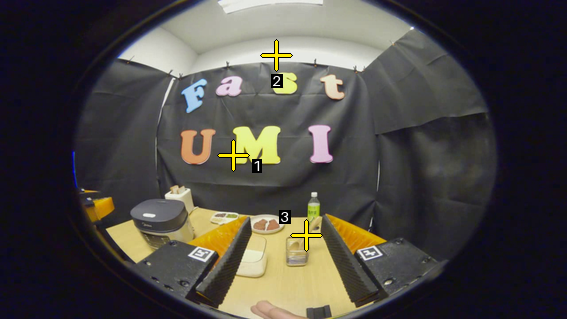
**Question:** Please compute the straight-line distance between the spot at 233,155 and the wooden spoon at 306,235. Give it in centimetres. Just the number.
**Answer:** 83.8

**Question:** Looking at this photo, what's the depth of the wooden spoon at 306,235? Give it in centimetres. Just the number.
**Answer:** 43.9

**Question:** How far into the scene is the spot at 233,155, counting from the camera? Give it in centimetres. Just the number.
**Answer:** 103.8

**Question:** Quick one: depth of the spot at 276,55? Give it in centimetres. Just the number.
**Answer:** 110.6

